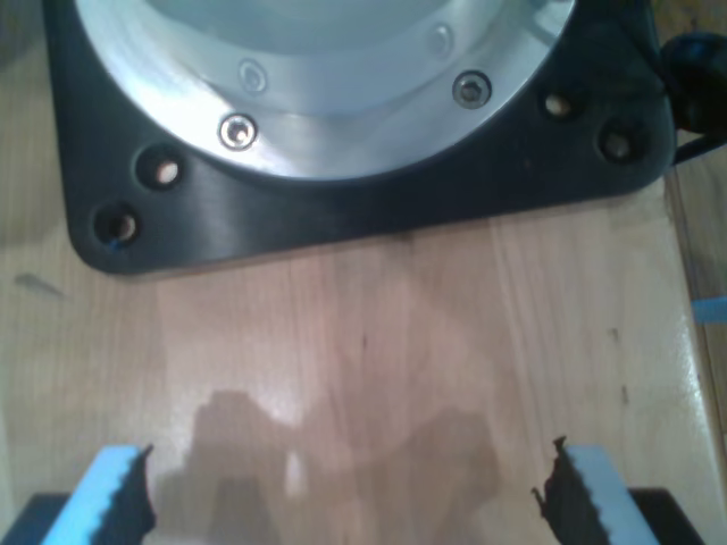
Q1. How far does the black square base plate @ <375, 217> lie from the point of view of this shot?
A: 35 centimeters
B: 152 centimeters
C: 17 centimeters
D: 73 centimeters
A1. C

Q2. Which is closer to where the photo was taken from, the spot at <281, 40> or the pale wooden tabletop @ <399, 329>?
A: the spot at <281, 40>
B: the pale wooden tabletop @ <399, 329>
A2. A

Q3. I want to know how far the spot at <369, 380> is from the camera.
A: 31 centimeters
B: 17 centimeters
C: 9 centimeters
D: 56 centimeters
A3. B

Q4. Let me know the depth of the spot at <653, 141>.
A: 17 centimeters
B: 57 centimeters
C: 9 centimeters
D: 31 centimeters
A4. A

Q5. Estimate the real-world distance between the spot at <581, 256> and the black square base plate @ <375, 217>.
A: 5 centimeters
B: 9 centimeters
A5. A

Q6. Which of the two, the spot at <44, 78> or the spot at <331, 195>, is further from the camera?
A: the spot at <44, 78>
B: the spot at <331, 195>
A6. A

Q7. What's the distance to the spot at <201, 106> from the camera position?
A: 16 centimeters
B: 37 centimeters
C: 10 centimeters
D: 24 centimeters
A7. A

Q8. Quick one: depth of the spot at <581, 256>?
A: 12 centimeters
B: 17 centimeters
C: 24 centimeters
A8. B

